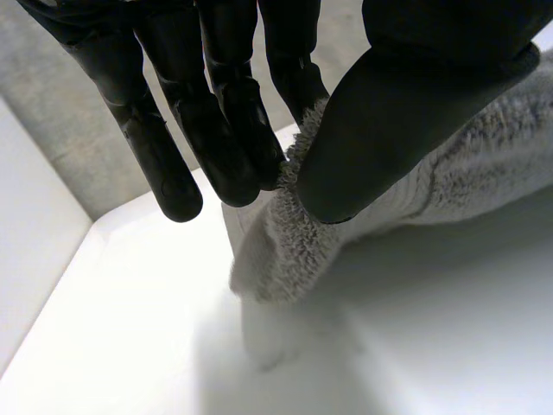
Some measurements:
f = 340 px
### From the camera's point of view, which is nearer: the spot at [81, 328] or the spot at [296, 321]?
spot at [296, 321]

### I need to know which of the spot at [282, 139] and the spot at [397, 366] is farther from the camera.
spot at [282, 139]

### Distance from the spot at [282, 139] to the spot at [413, 228]? In centimetres, please.
44.8

